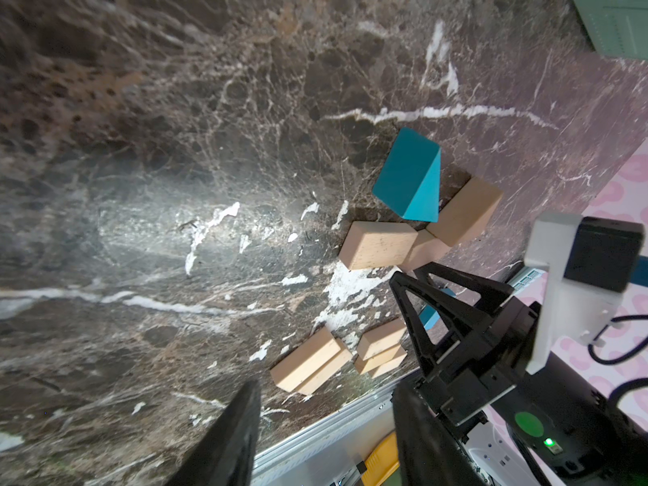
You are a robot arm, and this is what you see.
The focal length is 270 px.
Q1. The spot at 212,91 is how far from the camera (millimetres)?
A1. Depth: 98 millimetres.

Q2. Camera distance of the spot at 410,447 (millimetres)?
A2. It's about 79 millimetres away.

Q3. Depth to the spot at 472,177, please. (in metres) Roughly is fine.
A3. Approximately 0.23 metres.

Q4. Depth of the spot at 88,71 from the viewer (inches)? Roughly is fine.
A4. The camera is 3 inches from the spot at 88,71.

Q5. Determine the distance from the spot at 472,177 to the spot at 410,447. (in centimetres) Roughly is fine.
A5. The distance is about 21 centimetres.

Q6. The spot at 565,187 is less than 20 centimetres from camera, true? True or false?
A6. False.

